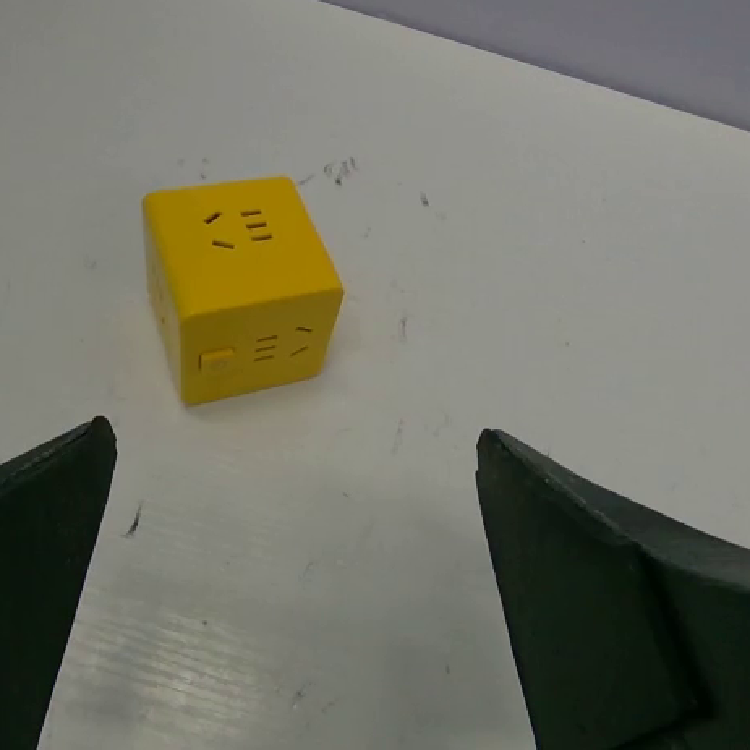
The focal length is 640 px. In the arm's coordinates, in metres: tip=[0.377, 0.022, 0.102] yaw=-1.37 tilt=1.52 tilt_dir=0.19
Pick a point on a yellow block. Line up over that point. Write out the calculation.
Yellow block: at (243, 279)
Where the gripper would land: (256, 567)
Error right in the image ≈ -0.016 m
Error up in the image ≈ 0.076 m
Image right, in the arm's axes = (cos(yaw), sin(yaw)) = (cos(-1.37), sin(-1.37)) = (0.199, -0.980)
Image up, in the arm's axes = (-sin(yaw), cos(yaw)) = (0.980, 0.199)
Move = error right × image right + error up × image up = -0.016 × (0.199, -0.980) + 0.076 × (0.980, 0.199) = (0.071, 0.031) m
Goal = tip + move = (0.377, 0.022) + (0.071, 0.031) = (0.448, 0.053) m
Length of the move = √(0.071² + 0.031²) = 0.077 m
Lined up before moving (within 0.02 m)? 0.077 ≥ 0.02, so no
